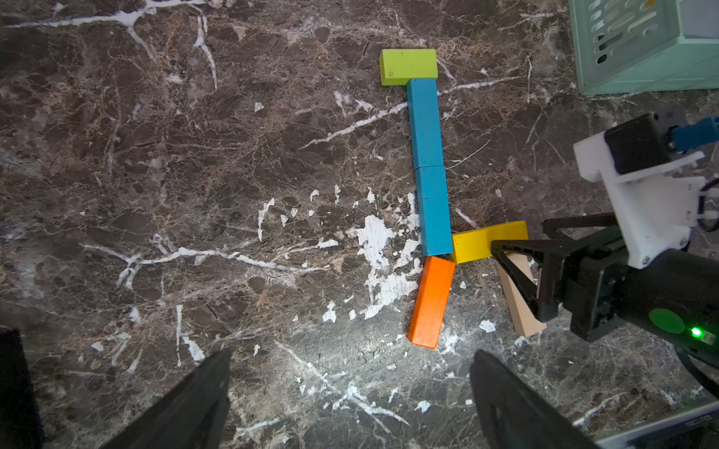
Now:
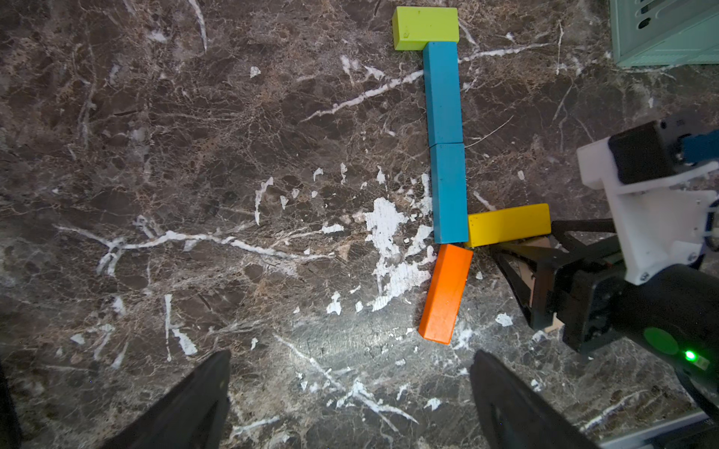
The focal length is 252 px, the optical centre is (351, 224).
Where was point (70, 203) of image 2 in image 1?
[95, 224]
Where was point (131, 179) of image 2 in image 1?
[149, 201]
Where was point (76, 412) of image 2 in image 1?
[94, 414]
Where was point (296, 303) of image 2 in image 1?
[294, 312]
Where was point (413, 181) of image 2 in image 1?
[400, 200]
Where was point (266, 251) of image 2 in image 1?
[268, 265]
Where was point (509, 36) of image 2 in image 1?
[483, 71]
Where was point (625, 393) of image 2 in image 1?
[605, 395]
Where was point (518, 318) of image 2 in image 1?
[500, 324]
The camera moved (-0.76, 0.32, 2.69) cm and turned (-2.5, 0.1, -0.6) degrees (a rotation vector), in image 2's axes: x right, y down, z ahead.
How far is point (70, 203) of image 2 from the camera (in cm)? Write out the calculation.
In image 1: (95, 224)
Lens distortion: small
Corrected for the turn = (95, 224) rotated by (2.5, -0.1, 0.6) degrees = (94, 210)
Shift in x = 94 - 70 = 24 px
Pixels from centre = 94 - 351 = -257 px
Depth = (focal length * move right - pixels from centre * move ahead) / shift = (252 * (-0.76) - (-257) * 2.69) / 24 = (-191.52 - (-691.33)) / 24 = 499.81 / 24 = 20.8 cm
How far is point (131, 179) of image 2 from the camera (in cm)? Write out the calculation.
In image 1: (149, 201)
Lens distortion: small
Corrected for the turn = (149, 201) rotated by (2.5, -0.1, 0.6) degrees = (148, 188)
Shift in x = 148 - 131 = 17 px
Pixels from centre = 148 - 351 = -203 px
Depth = (focal length * move right - pixels from centre * move ahead) / shift = (252 * (-0.76) - (-203) * 2.69) / 17 = (-191.52 - (-546.07)) / 17 = 354.55 / 17 = 20.9 cm
